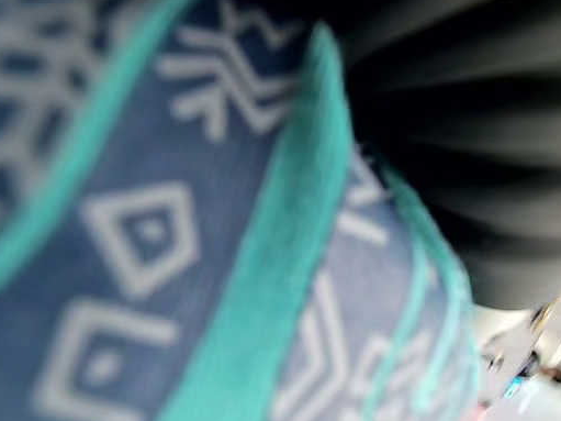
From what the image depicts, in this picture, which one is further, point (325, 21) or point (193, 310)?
point (325, 21)

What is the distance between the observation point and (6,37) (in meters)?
0.04

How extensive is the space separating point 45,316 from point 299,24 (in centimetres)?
5.1

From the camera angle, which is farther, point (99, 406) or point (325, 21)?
point (325, 21)

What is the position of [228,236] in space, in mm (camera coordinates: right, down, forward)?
(-7, 3, 43)

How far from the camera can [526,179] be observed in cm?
6.3

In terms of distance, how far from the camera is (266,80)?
0.05m

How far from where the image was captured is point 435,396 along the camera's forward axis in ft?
0.20

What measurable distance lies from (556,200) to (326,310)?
5.3 cm

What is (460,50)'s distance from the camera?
5.4 cm

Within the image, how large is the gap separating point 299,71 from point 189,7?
0.02 metres

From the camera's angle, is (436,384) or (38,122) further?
(436,384)

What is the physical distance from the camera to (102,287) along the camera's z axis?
3.7 centimetres

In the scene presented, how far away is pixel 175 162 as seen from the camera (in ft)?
0.14

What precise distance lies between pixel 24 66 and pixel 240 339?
0.126ft

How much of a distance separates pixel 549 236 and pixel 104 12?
0.291 ft

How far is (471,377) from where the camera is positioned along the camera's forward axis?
65 mm

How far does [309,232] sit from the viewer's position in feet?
0.15

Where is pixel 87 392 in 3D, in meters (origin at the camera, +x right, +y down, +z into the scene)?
(-0.020, 0.019, 0.034)

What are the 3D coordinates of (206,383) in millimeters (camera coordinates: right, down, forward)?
(-9, 21, 39)

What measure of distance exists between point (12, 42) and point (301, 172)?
0.114 feet
